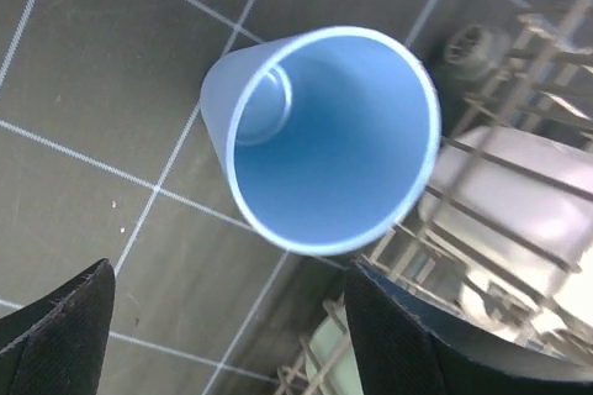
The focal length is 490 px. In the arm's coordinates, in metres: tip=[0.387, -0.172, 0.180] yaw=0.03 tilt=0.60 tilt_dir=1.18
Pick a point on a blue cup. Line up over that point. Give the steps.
Blue cup: at (331, 142)
Going straight down, the gripper lands at: (158, 161)
Error right in the picture ≈ 0.080 m
Error up in the picture ≈ 0.021 m
Picture right, in the arm's axes = (cos(yaw), sin(yaw)) = (cos(0.03), sin(0.03)) = (1.000, 0.030)
Picture up, in the arm's axes = (-sin(yaw), cos(yaw)) = (-0.030, 1.000)
Move = error right × picture right + error up × picture up = 0.080 × (1.000, 0.030) + 0.021 × (-0.030, 1.000) = (0.079, 0.023) m
Goal = tip + move = (0.387, -0.172) + (0.079, 0.023) = (0.466, -0.149) m
Length of the move = √(0.079² + 0.023²) = 0.082 m
Lined up before the move (within 0.02 m)? 0.082 ≥ 0.02, so no
